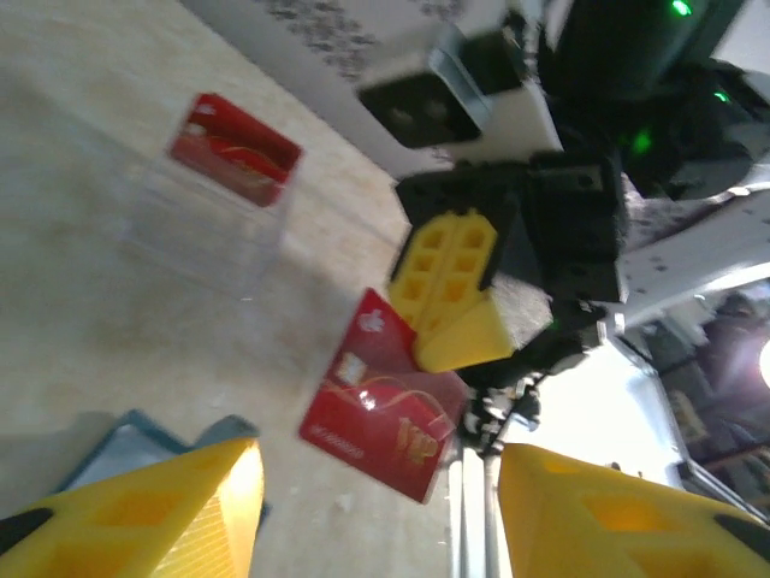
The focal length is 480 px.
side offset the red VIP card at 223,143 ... left by 12 cm
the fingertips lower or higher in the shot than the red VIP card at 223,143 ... lower
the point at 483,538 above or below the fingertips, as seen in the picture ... below
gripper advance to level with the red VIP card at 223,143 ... 31 cm
